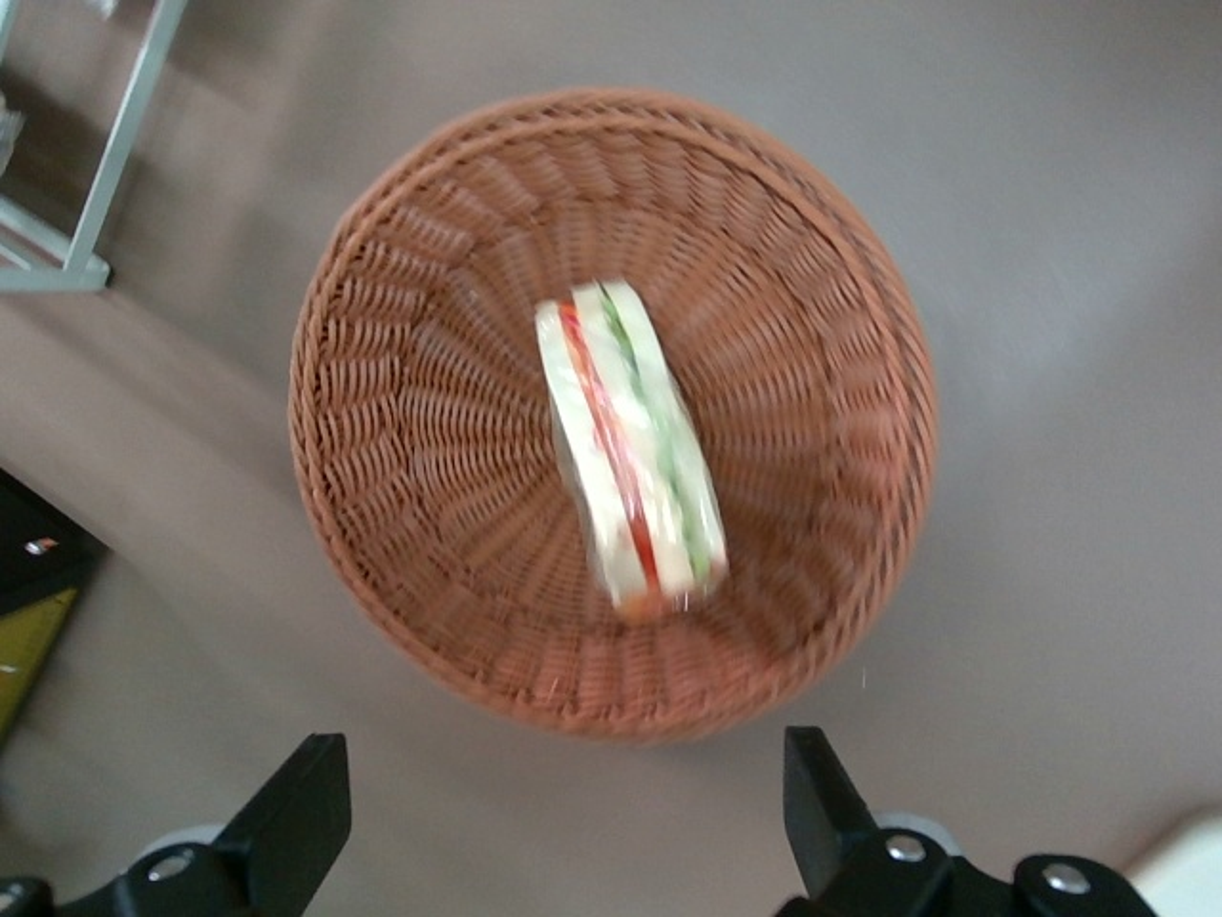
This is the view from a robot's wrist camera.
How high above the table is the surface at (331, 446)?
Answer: 4.2 cm
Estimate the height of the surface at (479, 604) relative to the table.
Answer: 1.8 cm
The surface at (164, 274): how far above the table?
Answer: 0.0 cm
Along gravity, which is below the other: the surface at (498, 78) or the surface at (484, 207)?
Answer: The surface at (498, 78)
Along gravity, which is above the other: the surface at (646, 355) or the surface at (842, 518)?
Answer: The surface at (646, 355)
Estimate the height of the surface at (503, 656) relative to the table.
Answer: 3.5 cm
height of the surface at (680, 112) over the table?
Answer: 5.4 cm
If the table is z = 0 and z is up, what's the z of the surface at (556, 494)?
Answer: 1.7 cm
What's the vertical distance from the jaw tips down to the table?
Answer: 23.1 cm
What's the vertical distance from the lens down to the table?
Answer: 37.5 cm
